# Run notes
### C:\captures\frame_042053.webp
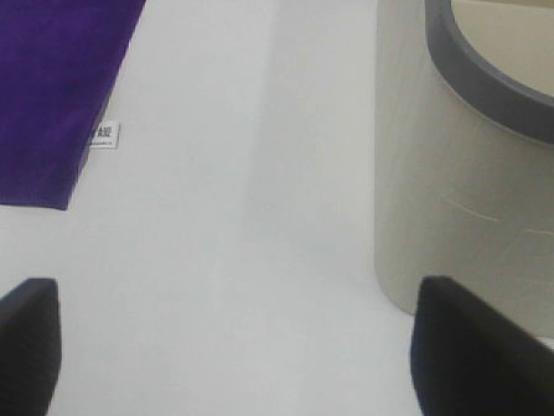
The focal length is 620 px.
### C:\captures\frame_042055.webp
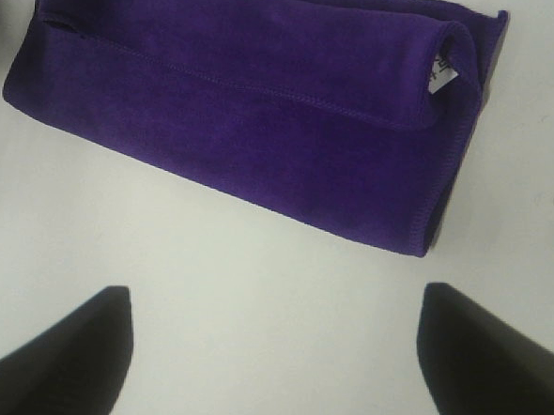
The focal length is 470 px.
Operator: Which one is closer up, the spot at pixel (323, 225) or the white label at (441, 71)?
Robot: The white label at (441, 71).
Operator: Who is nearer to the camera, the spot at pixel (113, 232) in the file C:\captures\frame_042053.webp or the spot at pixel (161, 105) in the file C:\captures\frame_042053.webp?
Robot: The spot at pixel (113, 232) in the file C:\captures\frame_042053.webp.
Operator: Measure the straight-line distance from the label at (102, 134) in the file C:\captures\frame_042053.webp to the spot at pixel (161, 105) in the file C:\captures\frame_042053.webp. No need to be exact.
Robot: 0.05m.
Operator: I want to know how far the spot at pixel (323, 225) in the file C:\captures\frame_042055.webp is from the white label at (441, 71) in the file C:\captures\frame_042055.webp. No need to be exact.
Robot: 0.11m.
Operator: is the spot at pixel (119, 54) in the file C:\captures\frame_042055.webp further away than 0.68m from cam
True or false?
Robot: False.
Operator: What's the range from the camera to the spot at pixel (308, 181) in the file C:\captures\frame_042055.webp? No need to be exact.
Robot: 0.29m.
